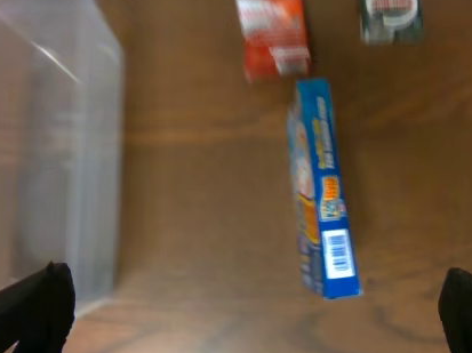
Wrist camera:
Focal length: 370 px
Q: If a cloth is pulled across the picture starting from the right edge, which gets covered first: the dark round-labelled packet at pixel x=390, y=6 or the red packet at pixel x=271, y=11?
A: The dark round-labelled packet.
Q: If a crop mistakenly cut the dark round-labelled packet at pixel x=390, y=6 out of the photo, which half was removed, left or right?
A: Right.
